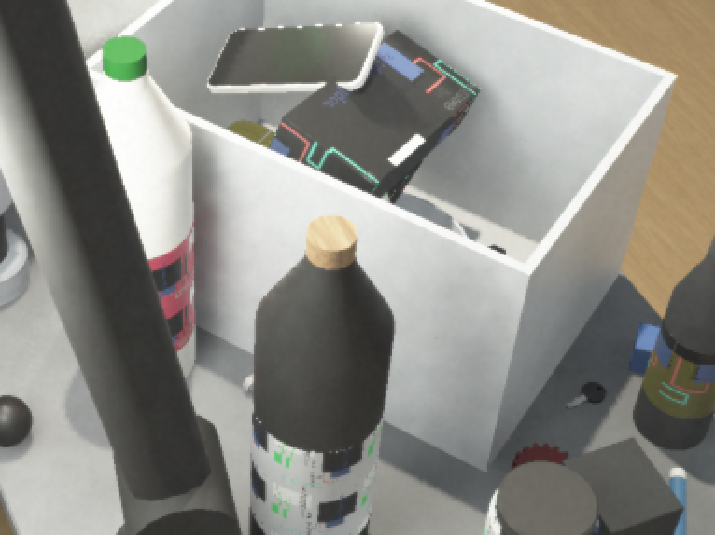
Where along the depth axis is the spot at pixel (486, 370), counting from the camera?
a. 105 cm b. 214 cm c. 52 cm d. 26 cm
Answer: a
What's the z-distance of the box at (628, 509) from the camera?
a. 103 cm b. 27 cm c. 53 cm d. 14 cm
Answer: a
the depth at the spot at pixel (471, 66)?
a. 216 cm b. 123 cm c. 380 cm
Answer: b
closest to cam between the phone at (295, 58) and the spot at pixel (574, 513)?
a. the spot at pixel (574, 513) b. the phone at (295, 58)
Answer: a
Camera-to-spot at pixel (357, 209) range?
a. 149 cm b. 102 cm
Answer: b
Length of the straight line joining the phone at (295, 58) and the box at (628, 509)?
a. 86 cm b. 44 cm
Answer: b
